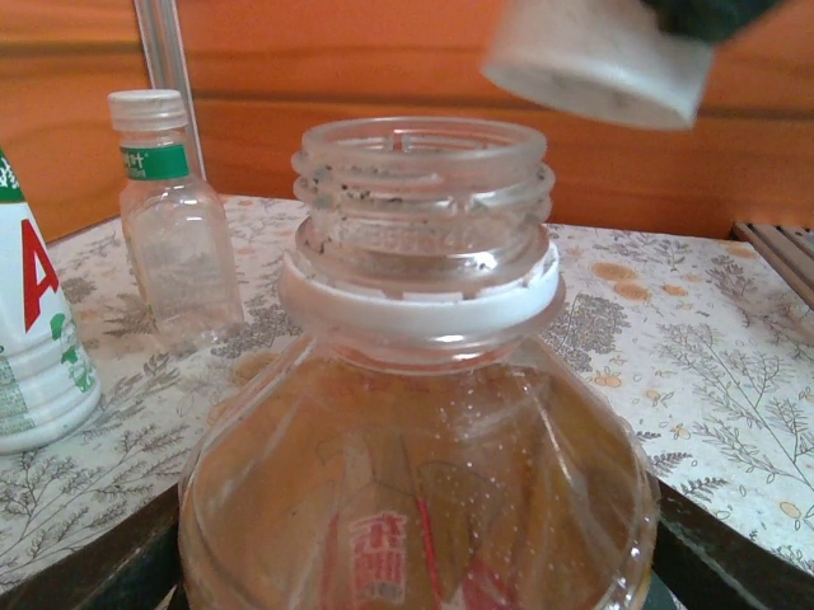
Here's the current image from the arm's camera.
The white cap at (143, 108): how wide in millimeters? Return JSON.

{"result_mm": 25}

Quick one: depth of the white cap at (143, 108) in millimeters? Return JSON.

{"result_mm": 276}

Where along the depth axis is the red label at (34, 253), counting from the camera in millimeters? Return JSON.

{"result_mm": 232}

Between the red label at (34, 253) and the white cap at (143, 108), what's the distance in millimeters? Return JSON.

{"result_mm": 101}

